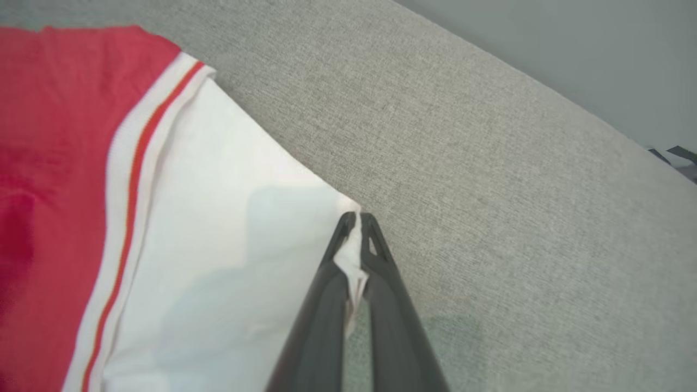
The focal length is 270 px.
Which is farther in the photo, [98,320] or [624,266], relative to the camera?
[624,266]

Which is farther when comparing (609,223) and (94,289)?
(609,223)

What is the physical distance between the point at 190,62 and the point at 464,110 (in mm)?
152

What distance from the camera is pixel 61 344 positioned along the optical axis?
10.3 cm

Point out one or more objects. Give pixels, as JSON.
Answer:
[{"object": "garment", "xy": [54, 136]}]

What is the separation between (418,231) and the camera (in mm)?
140

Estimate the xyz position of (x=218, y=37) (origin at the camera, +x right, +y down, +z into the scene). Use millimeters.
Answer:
(-70, -86, 142)

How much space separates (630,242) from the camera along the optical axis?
0.528 ft

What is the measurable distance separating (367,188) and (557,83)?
40.4 centimetres

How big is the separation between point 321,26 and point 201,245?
0.137 meters

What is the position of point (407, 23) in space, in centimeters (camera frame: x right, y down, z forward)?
(3.8, -11.2, 17.0)

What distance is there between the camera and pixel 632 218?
0.165 meters

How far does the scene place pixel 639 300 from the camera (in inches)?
6.15

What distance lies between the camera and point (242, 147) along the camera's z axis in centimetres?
13.2

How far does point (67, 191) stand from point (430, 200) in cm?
17.3

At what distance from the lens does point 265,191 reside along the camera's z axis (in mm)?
130

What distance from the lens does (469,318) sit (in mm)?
138

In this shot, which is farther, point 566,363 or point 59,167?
point 566,363
